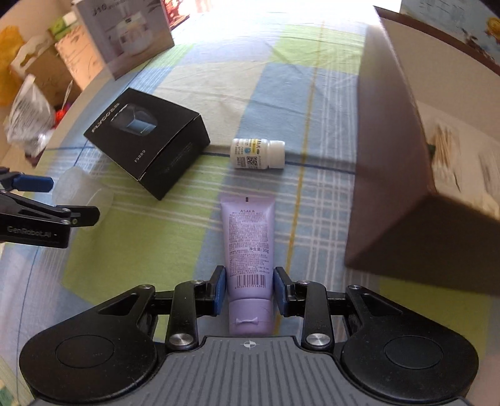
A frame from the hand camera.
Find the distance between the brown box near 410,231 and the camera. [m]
Somewhere near 0.084 m.
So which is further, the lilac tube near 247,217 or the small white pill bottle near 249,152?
The small white pill bottle is the more distant one.
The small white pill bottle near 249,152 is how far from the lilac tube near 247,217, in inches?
It comes to 2.8 in.
